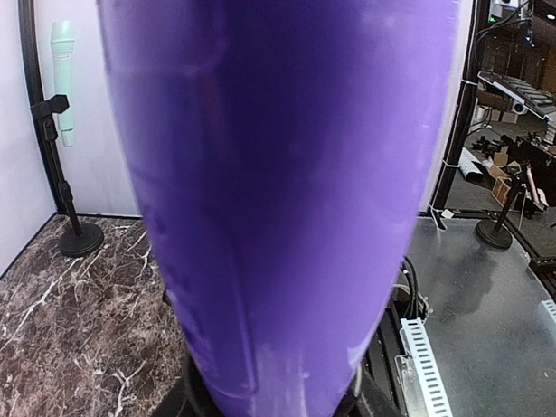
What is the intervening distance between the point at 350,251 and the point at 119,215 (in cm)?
77.1

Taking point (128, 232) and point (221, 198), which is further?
point (128, 232)

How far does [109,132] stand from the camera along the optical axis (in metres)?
0.65

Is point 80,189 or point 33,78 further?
point 80,189

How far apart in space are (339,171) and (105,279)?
0.59 m

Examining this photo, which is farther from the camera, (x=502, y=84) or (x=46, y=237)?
(x=46, y=237)

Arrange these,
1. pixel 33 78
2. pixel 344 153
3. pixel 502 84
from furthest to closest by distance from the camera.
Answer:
1. pixel 33 78
2. pixel 502 84
3. pixel 344 153

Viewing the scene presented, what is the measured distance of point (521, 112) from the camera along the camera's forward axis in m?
0.63

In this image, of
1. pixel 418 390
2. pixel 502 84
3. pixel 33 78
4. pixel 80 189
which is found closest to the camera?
pixel 418 390

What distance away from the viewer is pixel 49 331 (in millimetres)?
393

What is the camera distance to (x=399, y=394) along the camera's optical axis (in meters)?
0.07

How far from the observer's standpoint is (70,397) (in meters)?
0.31

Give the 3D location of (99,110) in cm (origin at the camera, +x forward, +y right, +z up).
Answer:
(61.9, -41.4, 22.9)

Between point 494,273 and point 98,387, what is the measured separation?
0.78 metres

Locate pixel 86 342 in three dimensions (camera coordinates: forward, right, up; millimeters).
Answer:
(392, -300, -211)

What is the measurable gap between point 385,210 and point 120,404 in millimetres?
441

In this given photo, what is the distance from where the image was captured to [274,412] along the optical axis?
6.1 cm

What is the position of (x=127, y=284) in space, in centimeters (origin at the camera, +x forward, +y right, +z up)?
(50.8, -27.4, -13.9)

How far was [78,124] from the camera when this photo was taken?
0.63m

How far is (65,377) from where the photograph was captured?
0.33 meters

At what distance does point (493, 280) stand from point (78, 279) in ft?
2.79

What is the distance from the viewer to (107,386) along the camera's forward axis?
33.8cm

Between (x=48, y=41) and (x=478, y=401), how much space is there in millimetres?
1092
